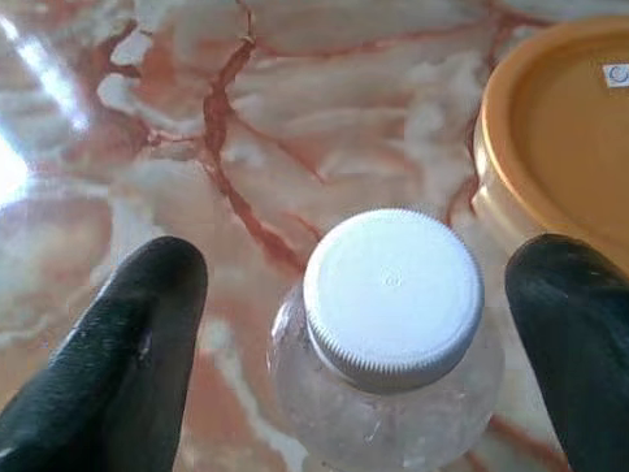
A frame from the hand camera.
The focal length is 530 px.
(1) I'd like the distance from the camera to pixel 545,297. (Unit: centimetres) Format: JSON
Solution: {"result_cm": 9}
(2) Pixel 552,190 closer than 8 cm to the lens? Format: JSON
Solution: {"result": false}
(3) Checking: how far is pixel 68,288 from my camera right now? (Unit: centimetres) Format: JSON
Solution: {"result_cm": 24}
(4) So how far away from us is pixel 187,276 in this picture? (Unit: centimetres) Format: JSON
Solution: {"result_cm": 10}
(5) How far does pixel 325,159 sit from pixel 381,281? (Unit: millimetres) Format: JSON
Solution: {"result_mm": 189}
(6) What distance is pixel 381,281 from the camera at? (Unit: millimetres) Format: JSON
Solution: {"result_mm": 85}
